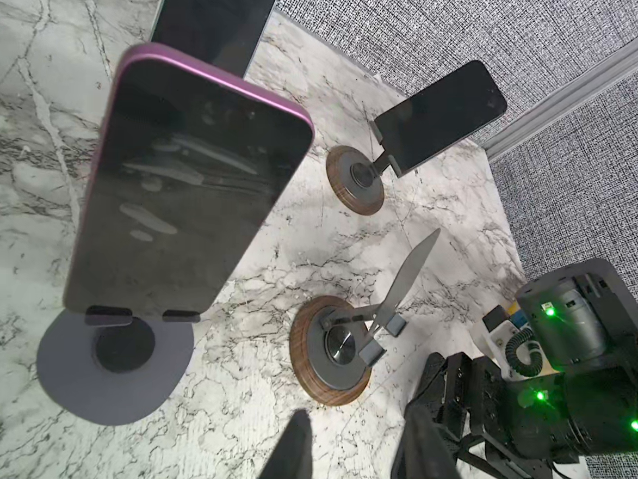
Question: To pass between the dark phone at pixel x=459, y=103 and the purple phone at pixel x=206, y=141 without going around either, which side of the dark phone at pixel x=459, y=103 should the fingers skim past, left or right?
Answer: Left.

Question: If something is placed just left of the dark phone at pixel x=459, y=103 in the picture, is it on the side of the dark phone at pixel x=459, y=103 that faces the purple phone at pixel x=206, y=141?
Answer: Yes.

Question: For the purple phone at pixel x=206, y=141 and the dark phone at pixel x=459, y=103 to be equally far from the camera by moving only the purple phone at pixel x=206, y=141, should the purple phone at pixel x=206, y=141 go toward the camera or away from the camera?
Answer: Away from the camera.

Question: Would a depth camera at this viewpoint give the purple phone at pixel x=206, y=141 a lesser depth reading than the dark phone at pixel x=459, y=103?
Answer: Yes.

